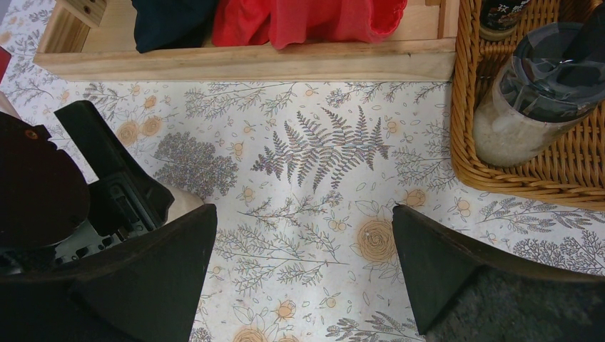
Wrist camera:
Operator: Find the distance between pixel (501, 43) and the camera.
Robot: 31.9 centimetres
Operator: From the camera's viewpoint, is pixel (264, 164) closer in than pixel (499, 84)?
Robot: No
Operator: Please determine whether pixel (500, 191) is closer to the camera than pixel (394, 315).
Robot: Yes
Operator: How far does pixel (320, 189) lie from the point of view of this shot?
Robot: 33.7 centimetres
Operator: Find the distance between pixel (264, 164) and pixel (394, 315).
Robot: 20.9 centimetres
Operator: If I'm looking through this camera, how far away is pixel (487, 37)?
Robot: 31.7 centimetres
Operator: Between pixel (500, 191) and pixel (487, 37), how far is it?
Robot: 17.3 centimetres
